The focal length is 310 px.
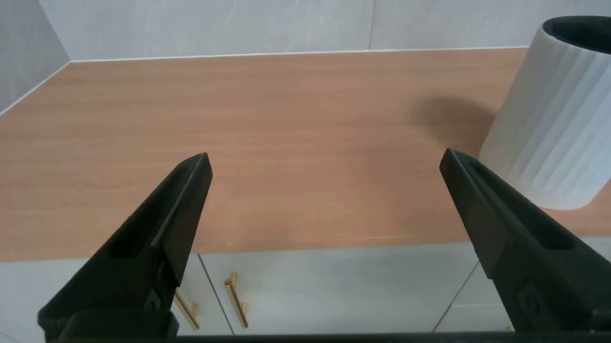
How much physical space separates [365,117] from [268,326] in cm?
39.1

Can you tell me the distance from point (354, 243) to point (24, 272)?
14.96 inches

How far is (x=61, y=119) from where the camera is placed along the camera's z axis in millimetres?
547

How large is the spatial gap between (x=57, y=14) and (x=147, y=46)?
0.182 m

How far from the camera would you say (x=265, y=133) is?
19.74 inches

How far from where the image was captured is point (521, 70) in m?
0.331

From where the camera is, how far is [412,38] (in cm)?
73.8

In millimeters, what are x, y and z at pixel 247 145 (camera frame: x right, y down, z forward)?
(-85, -47, 479)

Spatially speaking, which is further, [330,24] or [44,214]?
[330,24]

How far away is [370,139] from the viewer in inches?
19.05

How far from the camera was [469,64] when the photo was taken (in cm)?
69.4

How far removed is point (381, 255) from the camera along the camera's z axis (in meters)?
0.360

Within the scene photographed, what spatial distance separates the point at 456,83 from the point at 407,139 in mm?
240

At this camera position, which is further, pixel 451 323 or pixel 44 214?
pixel 451 323

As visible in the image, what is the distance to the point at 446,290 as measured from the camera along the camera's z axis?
45.3 centimetres

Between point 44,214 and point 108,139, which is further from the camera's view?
point 108,139

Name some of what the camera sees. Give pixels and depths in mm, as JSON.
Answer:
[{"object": "holder", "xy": [559, 113], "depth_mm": 301}]

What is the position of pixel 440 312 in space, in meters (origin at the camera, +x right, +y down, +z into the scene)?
(0.236, 0.236, 0.530)
